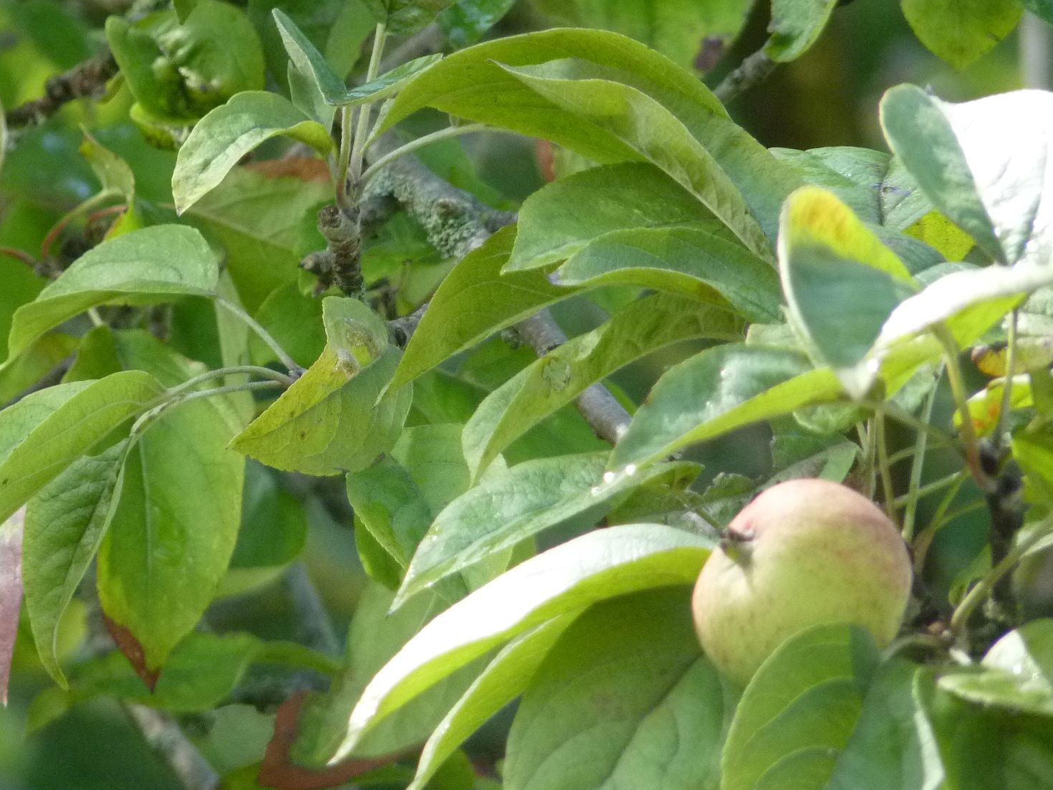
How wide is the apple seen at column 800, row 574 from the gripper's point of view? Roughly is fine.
4 centimetres
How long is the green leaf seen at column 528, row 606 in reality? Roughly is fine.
7 centimetres
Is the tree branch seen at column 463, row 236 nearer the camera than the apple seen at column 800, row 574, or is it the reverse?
the apple
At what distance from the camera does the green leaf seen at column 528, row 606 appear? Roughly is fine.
43 centimetres
